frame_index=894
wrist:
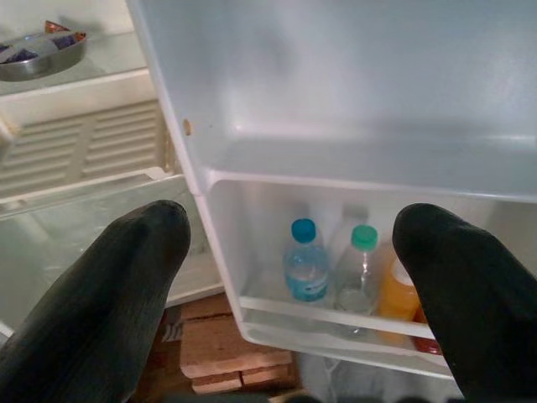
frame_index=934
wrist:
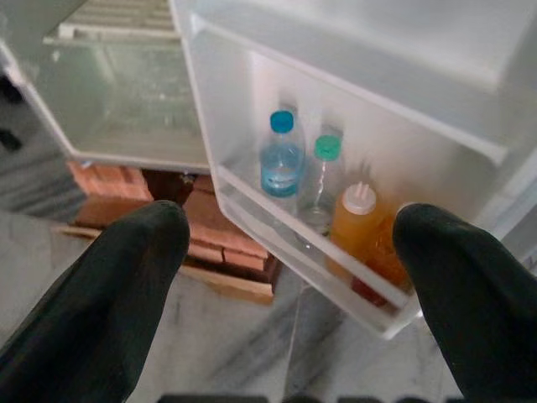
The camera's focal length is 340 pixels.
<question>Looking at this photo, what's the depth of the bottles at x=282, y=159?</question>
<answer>0.469 meters</answer>
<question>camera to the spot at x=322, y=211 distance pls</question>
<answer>0.480 meters</answer>
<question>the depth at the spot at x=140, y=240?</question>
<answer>0.072 meters</answer>
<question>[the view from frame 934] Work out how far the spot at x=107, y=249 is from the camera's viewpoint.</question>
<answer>0.068 meters</answer>
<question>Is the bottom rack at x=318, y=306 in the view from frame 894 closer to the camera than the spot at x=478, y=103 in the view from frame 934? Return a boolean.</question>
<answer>false</answer>
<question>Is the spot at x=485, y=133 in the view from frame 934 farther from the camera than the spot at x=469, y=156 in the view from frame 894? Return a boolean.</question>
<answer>false</answer>
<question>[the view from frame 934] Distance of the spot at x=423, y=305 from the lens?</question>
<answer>0.090 meters</answer>
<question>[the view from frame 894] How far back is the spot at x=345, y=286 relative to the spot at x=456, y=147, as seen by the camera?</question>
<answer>0.167 meters</answer>
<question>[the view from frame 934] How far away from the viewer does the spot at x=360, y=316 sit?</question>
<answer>0.471 meters</answer>
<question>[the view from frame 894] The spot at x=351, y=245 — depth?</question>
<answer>0.432 meters</answer>
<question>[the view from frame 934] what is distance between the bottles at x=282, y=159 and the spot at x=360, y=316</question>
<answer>0.240 meters</answer>
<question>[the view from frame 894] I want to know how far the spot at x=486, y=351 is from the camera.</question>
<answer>0.064 meters</answer>
